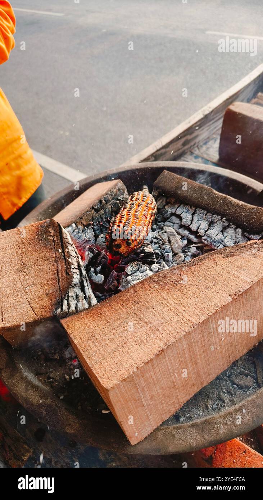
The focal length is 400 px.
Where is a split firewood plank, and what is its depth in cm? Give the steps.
Position in the image: (91, 203)
Edge pixels: (59, 222), (123, 183)
Apparent size = √((123 - 59)² + (222 - 183)²) = 75 px
Real size ≈ 17.0 cm
Depth = focal length × real size / apparent size = 400 × 17.0 / 75 = 90.7 cm
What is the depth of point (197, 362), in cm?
65.0
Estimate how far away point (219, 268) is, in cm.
69.4
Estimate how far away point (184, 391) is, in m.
0.654
